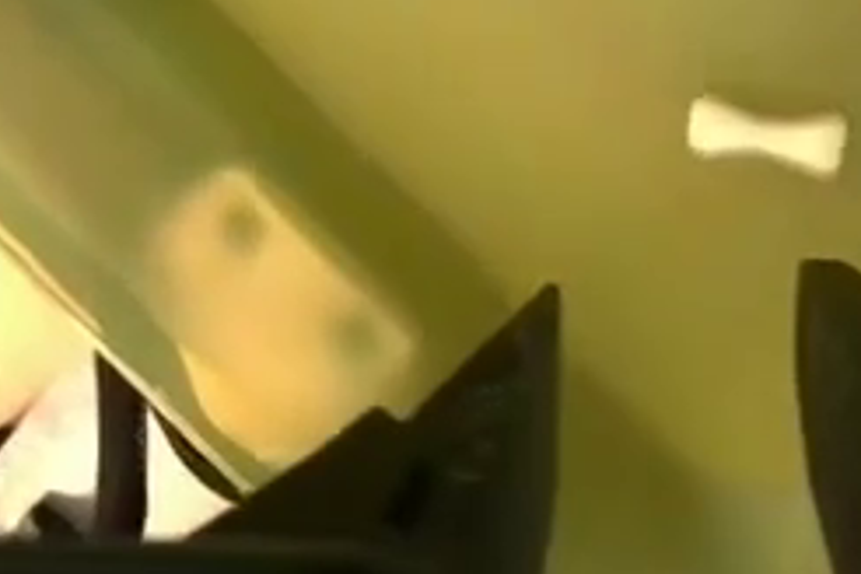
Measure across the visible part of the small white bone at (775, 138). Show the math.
Physical size ≈ 2.5 cm
Edges: (686, 126), (845, 148)
Size in pixels = √((845 − 686)² + (148 − 126)²) = 161 px
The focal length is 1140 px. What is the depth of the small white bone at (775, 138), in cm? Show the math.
Distance from the camera = focal length × physical size ÷ size in pixels = 1140 × 2.5 ÷ 161 = 17.7 cm
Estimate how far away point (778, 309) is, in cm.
19.4
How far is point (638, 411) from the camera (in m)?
0.209
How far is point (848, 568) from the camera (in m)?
0.090
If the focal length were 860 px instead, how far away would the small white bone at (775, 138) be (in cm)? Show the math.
Distance from the camera = focal length × physical size ÷ size in pixels = 860 × 2.5 ÷ 161 = 13.4 cm
